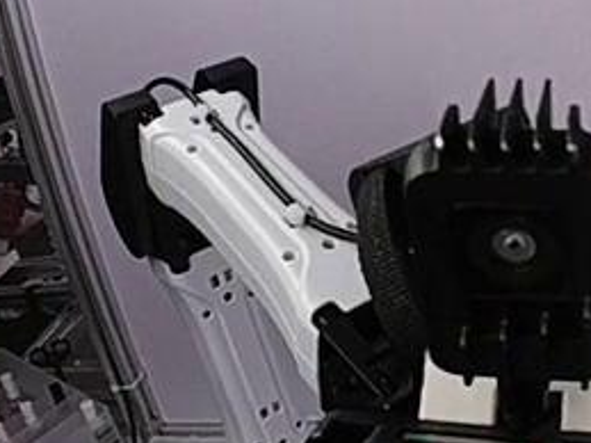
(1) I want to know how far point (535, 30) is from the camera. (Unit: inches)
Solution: The camera is 24.6 inches from point (535, 30).
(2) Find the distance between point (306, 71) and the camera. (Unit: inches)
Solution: 27.2 inches.
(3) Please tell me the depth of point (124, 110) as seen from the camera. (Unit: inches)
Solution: Its depth is about 16.8 inches.
